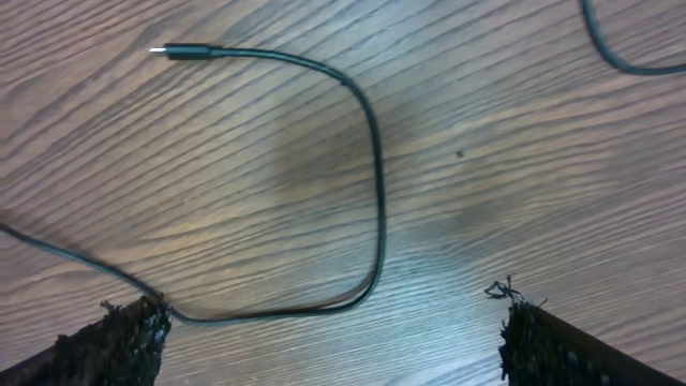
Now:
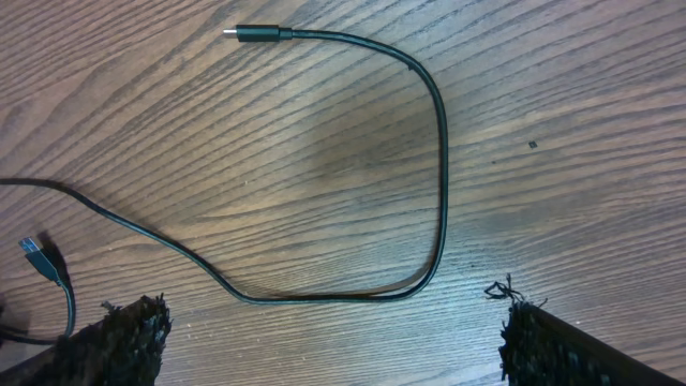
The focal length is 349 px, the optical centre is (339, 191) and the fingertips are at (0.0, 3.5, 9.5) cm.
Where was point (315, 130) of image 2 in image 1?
[254, 146]
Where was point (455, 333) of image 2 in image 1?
[401, 340]
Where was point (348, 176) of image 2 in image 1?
[289, 190]
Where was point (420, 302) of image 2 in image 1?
[366, 312]
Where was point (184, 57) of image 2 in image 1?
[115, 75]
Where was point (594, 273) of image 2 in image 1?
[523, 272]
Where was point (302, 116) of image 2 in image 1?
[240, 132]
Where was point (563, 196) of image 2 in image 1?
[490, 201]
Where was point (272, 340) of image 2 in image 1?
[221, 362]
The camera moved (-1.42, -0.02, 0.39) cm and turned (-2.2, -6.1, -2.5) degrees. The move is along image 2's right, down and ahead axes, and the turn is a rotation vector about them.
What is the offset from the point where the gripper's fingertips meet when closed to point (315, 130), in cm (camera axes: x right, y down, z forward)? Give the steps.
Same point in image 1: (254, 146)
Lens distortion: small
Without the rotation = (254, 146) rotated by (2.2, 6.1, 2.5) degrees = (294, 130)
Parallax in x = 294 - 315 = -21 px
Pixels from centre = 294 - 339 = -45 px
Depth = (focal length * move right - pixels from centre * move ahead) / parallax = (349 * (-1.42) - (-45) * 0.39) / (-21) = (-495.58 - (-17.55)) / (-21) = -478.03 / (-21) = 22.8 cm
Right of the camera = (x - centre x) * depth / focal length = (315 - 339) * 22.8 / 349 = -1.6 cm
Down from the camera = (y - centre y) * depth / focal length = (130 - 191) * 22.8 / 349 = -4.0 cm
Offset = (right, down, depth) - fingertips = (-1.6, -4.0, 22.8) - (0.0, 3.5, 9.5) = (-1.6, -7.5, 13.3) cm
Would the fingertips close on that exact spot? no
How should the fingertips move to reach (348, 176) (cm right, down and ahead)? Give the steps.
Same point in image 1: (289, 190)
Lens distortion: small
Without the rotation = (289, 190) rotated by (2.2, 6.1, 2.5) degrees = (327, 175)
Parallax in x = 327 - 348 = -21 px
Pixels from centre = 327 - 339 = -12 px
Depth = (focal length * move right - pixels from centre * move ahead) / parallax = (349 * (-1.42) - (-12) * 0.39) / (-21) = (-495.58 - (-4.68)) / (-21) = -490.9 / (-21) = 23.4 cm
Right of the camera = (x - centre x) * depth / focal length = (348 - 339) * 23.4 / 349 = 0.6 cm
Down from the camera = (y - centre y) * depth / focal length = (176 - 191) * 23.4 / 349 = -1.0 cm
Offset = (right, down, depth) - fingertips = (0.6, -1.0, 23.4) - (0.0, 3.5, 9.5) = (0.6, -4.5, 13.9) cm
Would the fingertips close on that exact spot? no
